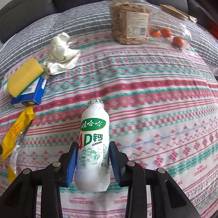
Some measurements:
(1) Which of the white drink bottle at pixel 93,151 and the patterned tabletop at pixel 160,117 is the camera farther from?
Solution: The patterned tabletop
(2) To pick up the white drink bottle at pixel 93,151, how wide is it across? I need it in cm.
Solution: About 3.3 cm
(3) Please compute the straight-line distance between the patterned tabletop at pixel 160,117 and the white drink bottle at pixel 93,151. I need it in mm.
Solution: About 116 mm
